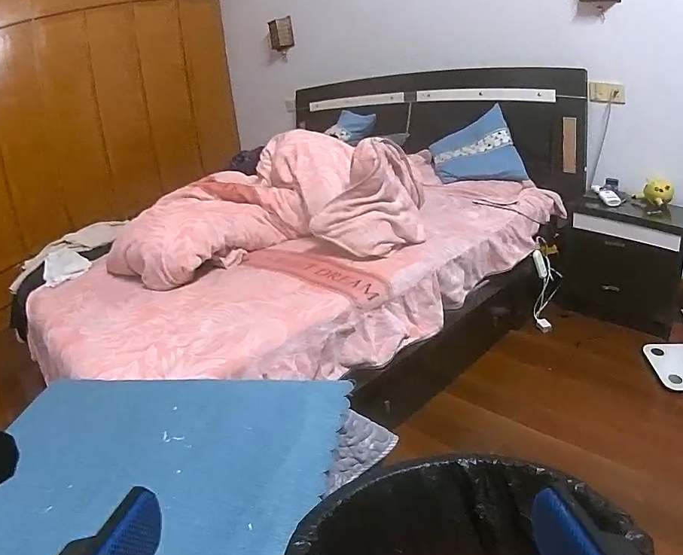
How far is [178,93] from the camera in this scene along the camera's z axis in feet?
10.93

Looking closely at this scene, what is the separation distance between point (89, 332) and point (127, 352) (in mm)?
210

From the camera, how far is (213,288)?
1.22 m

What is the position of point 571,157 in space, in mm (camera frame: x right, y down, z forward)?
(1030, -582, 1884)

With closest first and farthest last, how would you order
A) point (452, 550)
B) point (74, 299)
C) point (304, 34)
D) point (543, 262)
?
point (452, 550), point (74, 299), point (543, 262), point (304, 34)

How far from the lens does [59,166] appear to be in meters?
2.77

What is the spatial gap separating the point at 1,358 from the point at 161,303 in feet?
6.23

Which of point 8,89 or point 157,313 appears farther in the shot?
point 8,89

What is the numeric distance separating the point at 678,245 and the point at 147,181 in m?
3.38

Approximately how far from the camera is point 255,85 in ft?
11.30

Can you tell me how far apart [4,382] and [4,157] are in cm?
154.8

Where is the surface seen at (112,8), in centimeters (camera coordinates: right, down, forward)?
(-167.5, -210.0, 273.9)

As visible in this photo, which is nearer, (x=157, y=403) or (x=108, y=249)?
(x=157, y=403)

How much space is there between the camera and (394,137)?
100.95 inches

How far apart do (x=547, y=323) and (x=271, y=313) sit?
1202mm

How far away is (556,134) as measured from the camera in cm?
190.4

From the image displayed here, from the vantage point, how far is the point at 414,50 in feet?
7.76

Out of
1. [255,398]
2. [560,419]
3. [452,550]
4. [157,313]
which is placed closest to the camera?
[452,550]

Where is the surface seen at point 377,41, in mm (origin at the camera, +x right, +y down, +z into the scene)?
(207, -1425, 2513)

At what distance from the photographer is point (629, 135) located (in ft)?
5.58

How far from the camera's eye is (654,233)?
4.719 feet

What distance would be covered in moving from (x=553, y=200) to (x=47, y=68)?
127.18 inches
